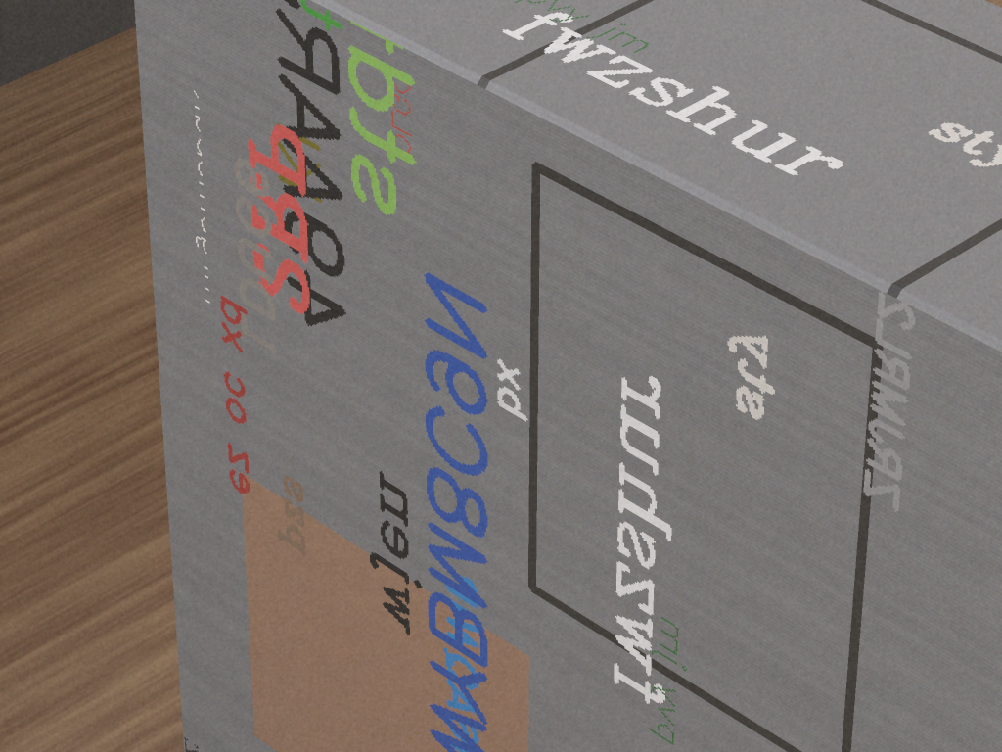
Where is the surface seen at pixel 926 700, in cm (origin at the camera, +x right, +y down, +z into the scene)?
(4.6, 3.5, 36.5)

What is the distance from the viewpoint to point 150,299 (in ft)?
2.903

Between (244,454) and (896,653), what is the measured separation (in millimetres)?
112

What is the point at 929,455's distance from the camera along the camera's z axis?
0.349m

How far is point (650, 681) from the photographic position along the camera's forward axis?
400mm

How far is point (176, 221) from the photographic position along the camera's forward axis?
17.09 inches

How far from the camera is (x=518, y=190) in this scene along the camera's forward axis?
0.380 metres

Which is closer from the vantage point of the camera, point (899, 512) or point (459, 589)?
point (899, 512)

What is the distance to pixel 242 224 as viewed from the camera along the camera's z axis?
423mm

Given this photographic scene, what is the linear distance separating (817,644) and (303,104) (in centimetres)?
8.9

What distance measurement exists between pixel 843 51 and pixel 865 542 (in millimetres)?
58

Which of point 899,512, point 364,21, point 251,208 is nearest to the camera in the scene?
point 899,512

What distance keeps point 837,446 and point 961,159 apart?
3.4 centimetres

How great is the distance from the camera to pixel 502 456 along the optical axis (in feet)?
1.323

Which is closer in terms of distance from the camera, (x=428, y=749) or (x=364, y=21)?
(x=364, y=21)

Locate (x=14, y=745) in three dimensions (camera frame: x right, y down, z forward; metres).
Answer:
(-0.106, 0.080, 0.740)

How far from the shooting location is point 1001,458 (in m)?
0.341

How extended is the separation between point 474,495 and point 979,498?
0.272 feet

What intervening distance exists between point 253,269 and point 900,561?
10.4 centimetres

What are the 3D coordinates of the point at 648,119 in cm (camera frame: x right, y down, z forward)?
(1.6, -2.8, 37.0)

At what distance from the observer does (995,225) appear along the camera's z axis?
0.353 m

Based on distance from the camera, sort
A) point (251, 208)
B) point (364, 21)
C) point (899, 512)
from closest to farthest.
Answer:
1. point (899, 512)
2. point (364, 21)
3. point (251, 208)

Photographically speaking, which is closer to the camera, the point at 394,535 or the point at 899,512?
the point at 899,512
